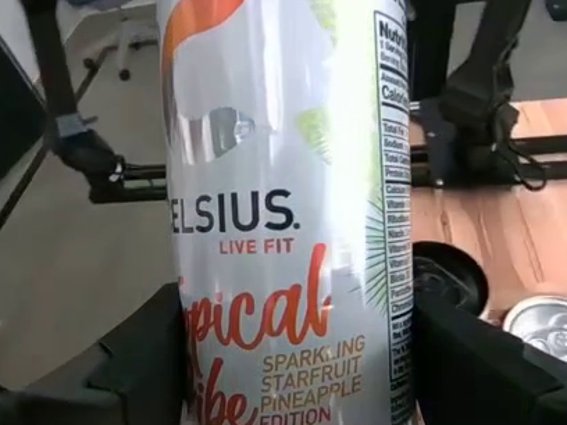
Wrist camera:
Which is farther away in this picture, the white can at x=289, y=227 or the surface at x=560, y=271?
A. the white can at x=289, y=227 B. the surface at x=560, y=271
B
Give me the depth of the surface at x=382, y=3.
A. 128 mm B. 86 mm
B
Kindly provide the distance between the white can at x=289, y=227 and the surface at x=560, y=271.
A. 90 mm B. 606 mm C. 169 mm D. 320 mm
B
